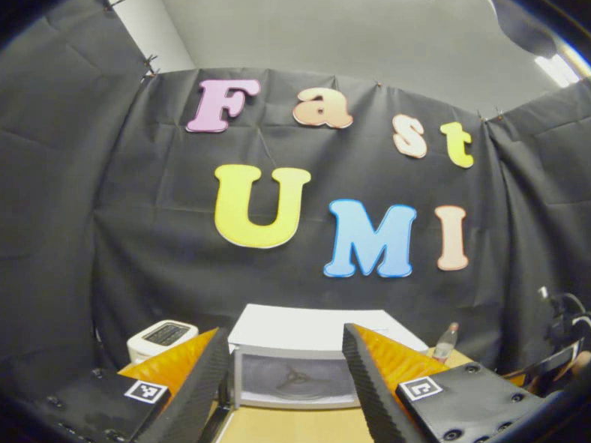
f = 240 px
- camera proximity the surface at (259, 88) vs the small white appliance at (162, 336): small white appliance at (162, 336)
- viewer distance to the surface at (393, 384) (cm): 7
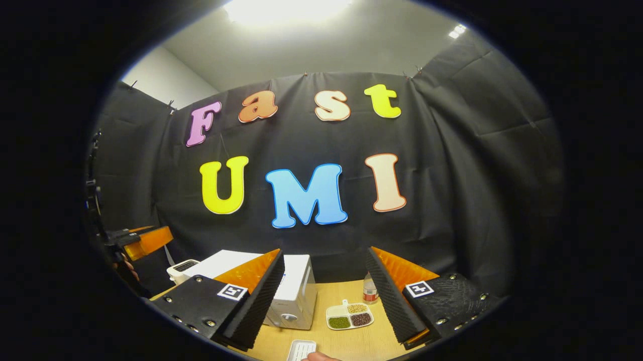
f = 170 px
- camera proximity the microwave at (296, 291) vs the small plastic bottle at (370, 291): microwave
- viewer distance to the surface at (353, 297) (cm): 49
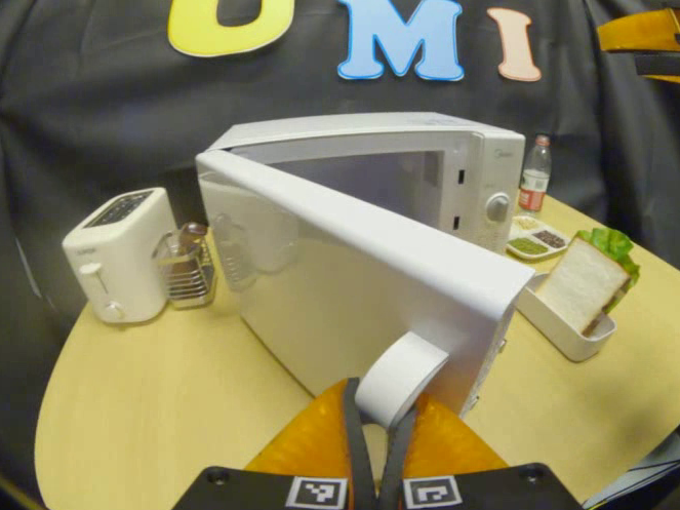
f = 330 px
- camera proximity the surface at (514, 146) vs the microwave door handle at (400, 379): microwave door handle at (400, 379)
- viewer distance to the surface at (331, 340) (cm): 20
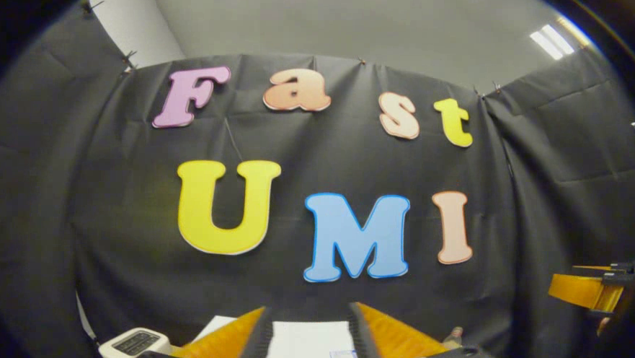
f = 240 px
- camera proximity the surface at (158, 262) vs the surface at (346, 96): surface at (158, 262)
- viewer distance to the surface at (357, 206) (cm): 77
